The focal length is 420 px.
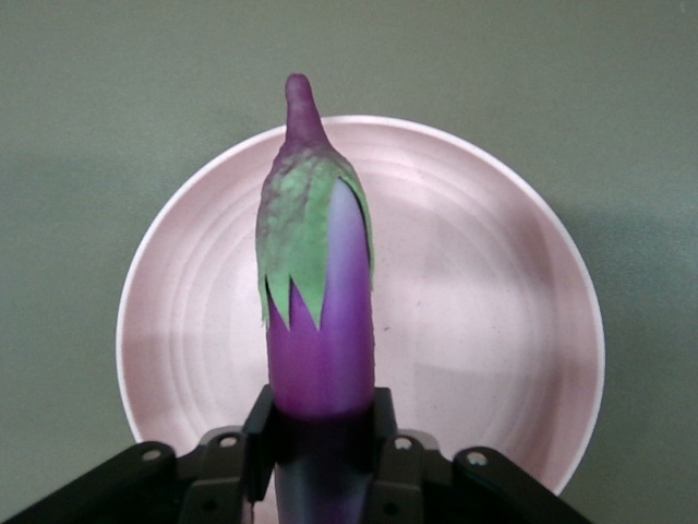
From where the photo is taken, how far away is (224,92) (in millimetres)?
191

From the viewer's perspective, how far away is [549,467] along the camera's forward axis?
175mm

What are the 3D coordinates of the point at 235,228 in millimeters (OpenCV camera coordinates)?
(-52, -17, 186)

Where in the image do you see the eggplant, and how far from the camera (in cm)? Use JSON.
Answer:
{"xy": [322, 317], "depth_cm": 12.3}

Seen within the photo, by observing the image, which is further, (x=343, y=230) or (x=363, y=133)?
(x=363, y=133)

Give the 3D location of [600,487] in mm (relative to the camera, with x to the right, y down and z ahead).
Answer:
(118, 105, 199)

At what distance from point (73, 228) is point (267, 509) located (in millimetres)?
163

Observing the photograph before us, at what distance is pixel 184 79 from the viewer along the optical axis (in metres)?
0.192

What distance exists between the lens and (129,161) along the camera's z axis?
19.8cm

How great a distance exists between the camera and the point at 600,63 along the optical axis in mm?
179

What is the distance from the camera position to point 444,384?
191mm

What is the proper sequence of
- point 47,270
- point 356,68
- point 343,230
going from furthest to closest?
1. point 47,270
2. point 356,68
3. point 343,230

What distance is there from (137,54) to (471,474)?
0.704 feet

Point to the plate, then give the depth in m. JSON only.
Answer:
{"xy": [491, 317], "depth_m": 0.186}

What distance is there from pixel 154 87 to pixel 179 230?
0.233 feet

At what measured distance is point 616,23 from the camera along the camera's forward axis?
17.7 cm

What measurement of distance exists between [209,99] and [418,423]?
0.176 metres

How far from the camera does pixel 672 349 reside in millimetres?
190

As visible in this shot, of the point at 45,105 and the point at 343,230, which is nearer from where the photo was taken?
the point at 343,230
